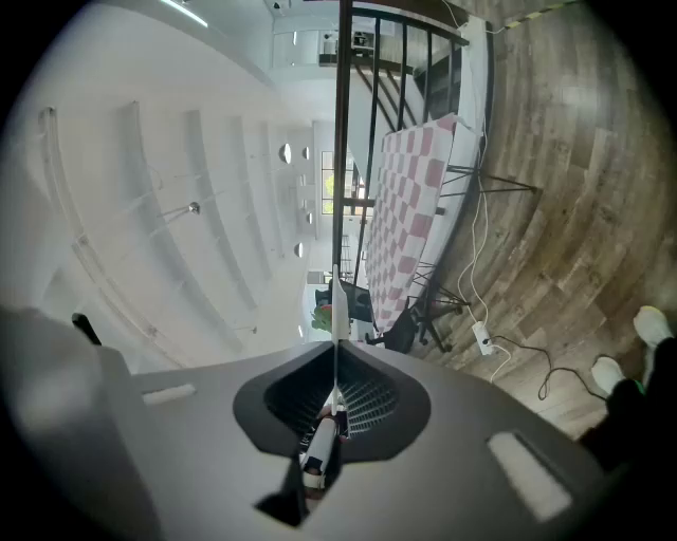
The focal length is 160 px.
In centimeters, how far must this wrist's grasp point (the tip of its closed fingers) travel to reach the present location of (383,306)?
86.7

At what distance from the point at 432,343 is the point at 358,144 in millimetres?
2936

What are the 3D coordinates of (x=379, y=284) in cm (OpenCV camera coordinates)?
(25.5, 11.3, 101.5)

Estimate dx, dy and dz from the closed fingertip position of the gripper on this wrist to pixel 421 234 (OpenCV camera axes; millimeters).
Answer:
(325, -182, 472)

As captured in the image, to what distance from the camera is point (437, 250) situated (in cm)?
141.5

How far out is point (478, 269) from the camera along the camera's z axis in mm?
1021

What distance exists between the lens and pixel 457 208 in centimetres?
113.1

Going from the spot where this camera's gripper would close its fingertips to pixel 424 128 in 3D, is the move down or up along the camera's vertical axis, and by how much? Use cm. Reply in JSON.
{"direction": "up", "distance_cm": 52.4}

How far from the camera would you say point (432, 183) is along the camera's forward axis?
0.461 m

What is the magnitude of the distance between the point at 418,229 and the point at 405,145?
0.385 metres

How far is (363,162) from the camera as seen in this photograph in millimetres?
2222

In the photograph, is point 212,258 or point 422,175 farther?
point 212,258

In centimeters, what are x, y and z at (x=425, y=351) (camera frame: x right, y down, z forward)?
(102.5, 100.4, 165.4)

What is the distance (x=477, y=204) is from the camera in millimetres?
986

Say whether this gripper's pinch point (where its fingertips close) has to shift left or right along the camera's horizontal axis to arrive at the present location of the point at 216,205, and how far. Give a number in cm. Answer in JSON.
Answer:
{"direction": "left", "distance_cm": 289.6}

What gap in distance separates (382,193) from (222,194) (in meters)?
4.106

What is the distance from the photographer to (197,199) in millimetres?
2551

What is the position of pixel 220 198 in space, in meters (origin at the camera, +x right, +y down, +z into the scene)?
(-2.893, -1.684, 3.207)

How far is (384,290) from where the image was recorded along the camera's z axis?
90.7cm

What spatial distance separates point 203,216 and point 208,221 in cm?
20.3

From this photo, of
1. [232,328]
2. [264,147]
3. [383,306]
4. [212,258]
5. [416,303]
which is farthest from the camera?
[264,147]

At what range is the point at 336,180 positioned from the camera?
110.4 centimetres

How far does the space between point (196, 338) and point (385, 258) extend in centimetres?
396.0

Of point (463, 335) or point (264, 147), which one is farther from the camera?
point (264, 147)

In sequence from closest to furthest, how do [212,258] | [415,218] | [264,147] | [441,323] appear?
[415,218], [441,323], [212,258], [264,147]

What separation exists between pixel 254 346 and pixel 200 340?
1818 millimetres

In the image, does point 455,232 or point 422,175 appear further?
point 455,232
